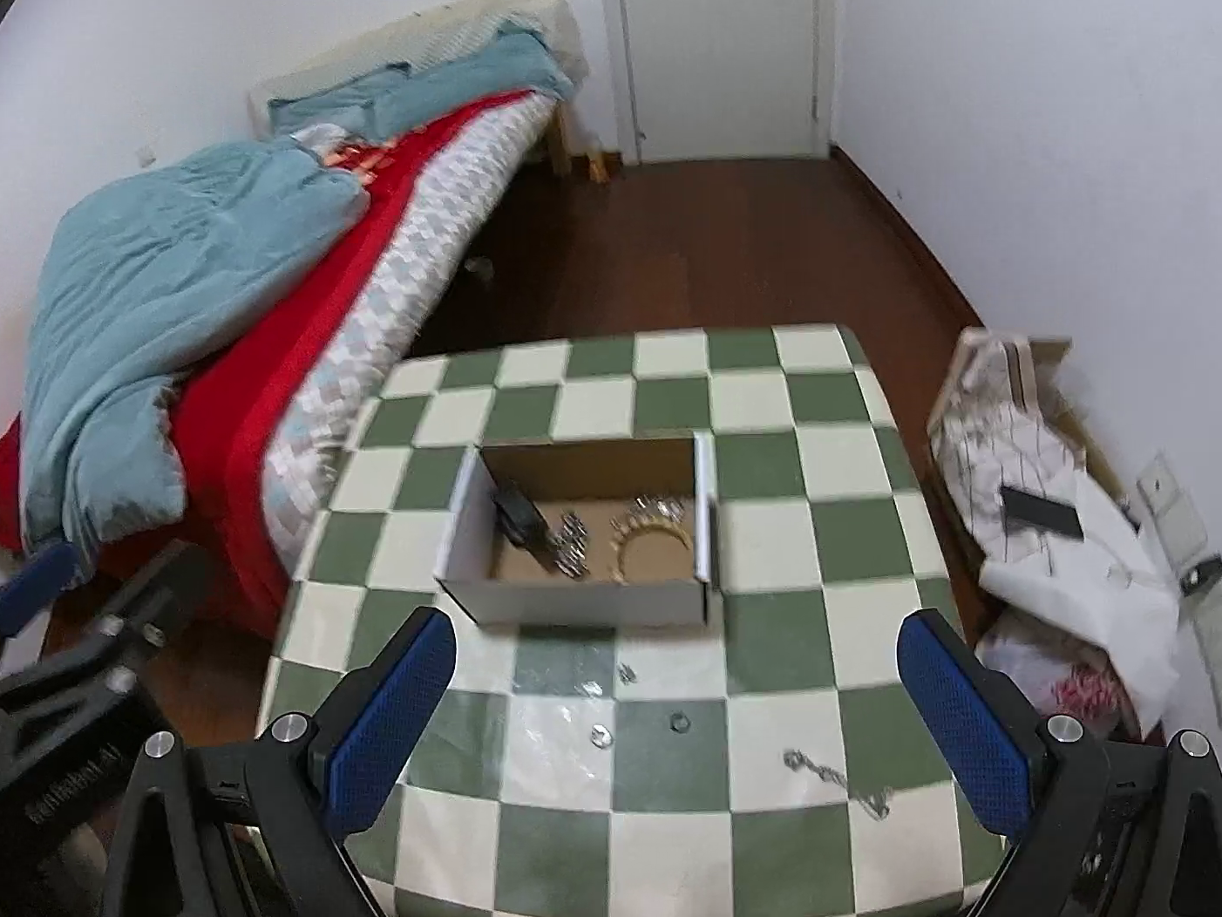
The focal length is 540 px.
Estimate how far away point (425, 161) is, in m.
1.069
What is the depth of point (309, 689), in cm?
34.1
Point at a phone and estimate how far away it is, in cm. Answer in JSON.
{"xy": [1029, 510], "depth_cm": 67.5}
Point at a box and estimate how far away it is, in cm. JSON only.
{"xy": [681, 596], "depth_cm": 33.7}
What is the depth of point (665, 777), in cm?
30.6
